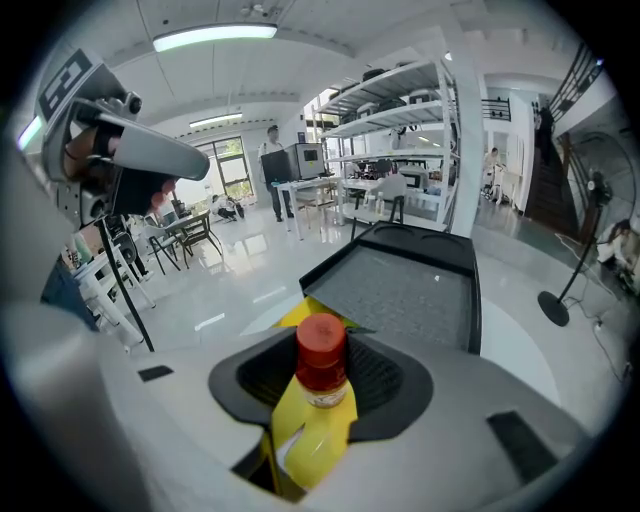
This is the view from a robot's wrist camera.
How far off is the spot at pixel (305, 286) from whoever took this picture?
7.9 inches
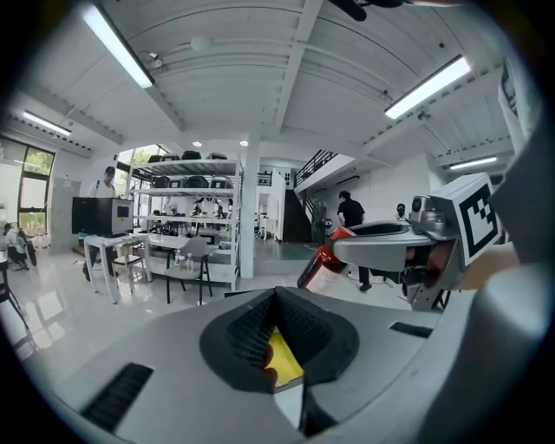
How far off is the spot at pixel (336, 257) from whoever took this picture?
5.3 inches
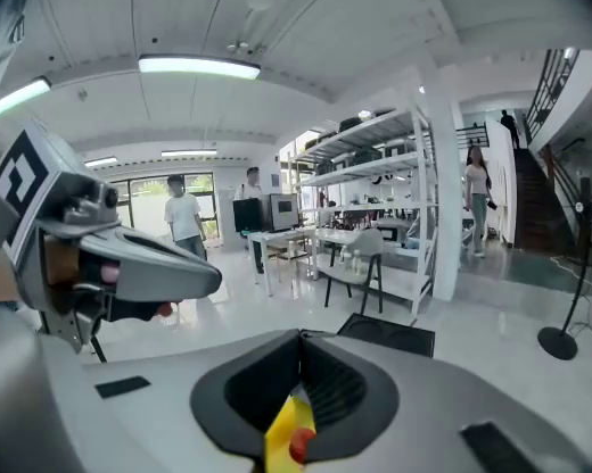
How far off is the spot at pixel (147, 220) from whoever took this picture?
167.4 inches
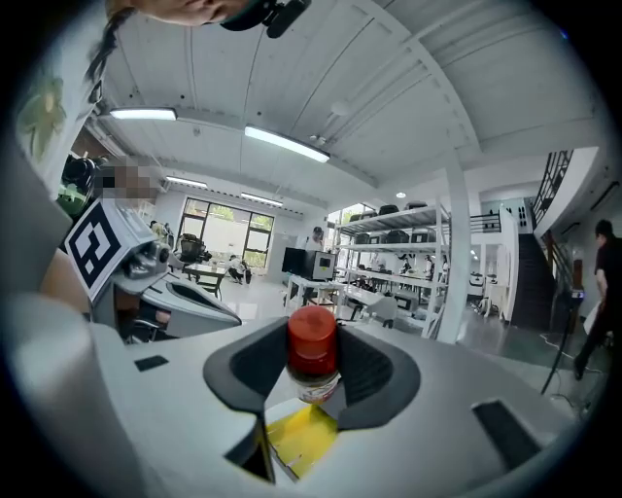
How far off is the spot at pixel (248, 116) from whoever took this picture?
60.6 inches
